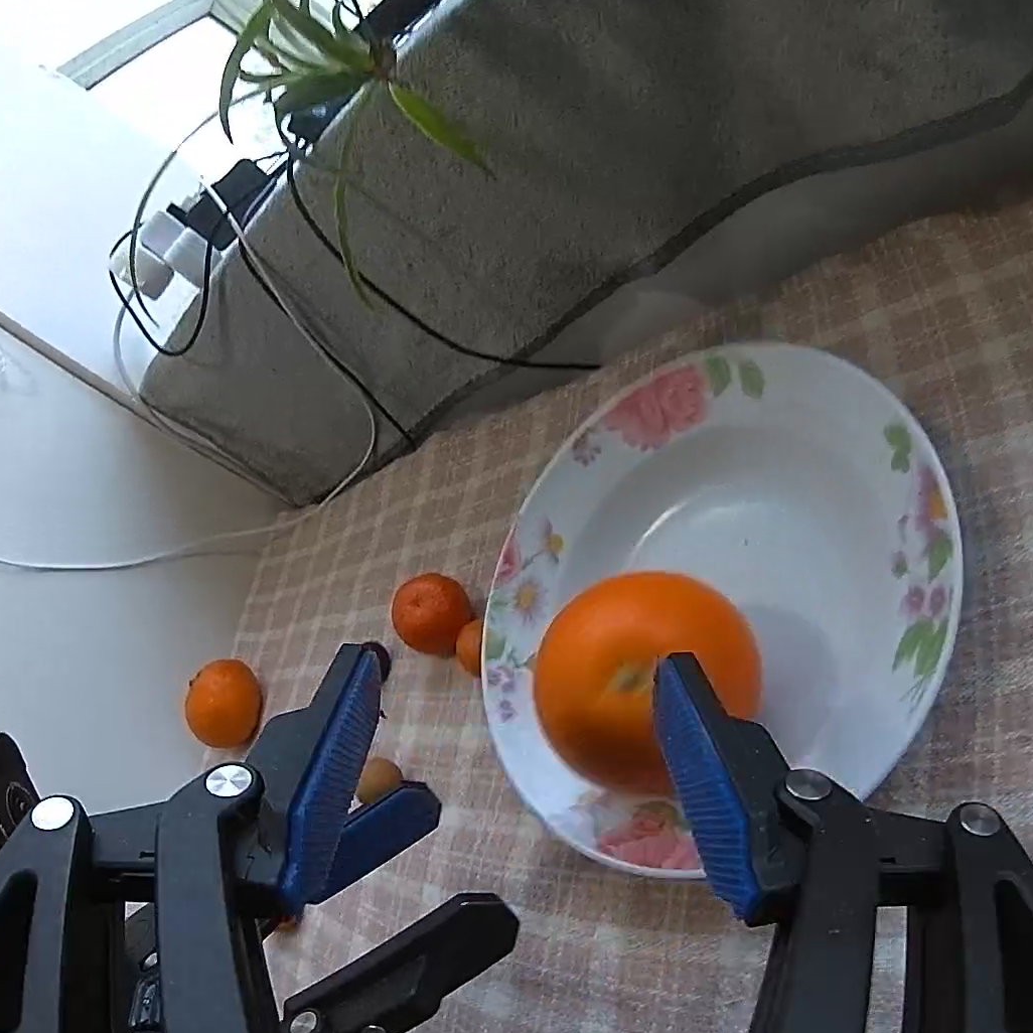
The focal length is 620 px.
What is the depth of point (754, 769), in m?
0.08
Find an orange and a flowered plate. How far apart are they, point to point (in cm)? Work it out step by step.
Orange: pixel (602, 648), depth ~ 14.0 cm
Flowered plate: pixel (764, 471), depth ~ 21.5 cm
Offset across the image ~ 8.6 cm
Depth offset = 21.5 - 14.0 = 7.5 cm
Total distance = sqrt(offset across the image**2 + depth offset**2) = sqrt(8.6**2 + 7.5**2) = 11.4 cm
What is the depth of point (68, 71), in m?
0.48
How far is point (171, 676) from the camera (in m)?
0.49
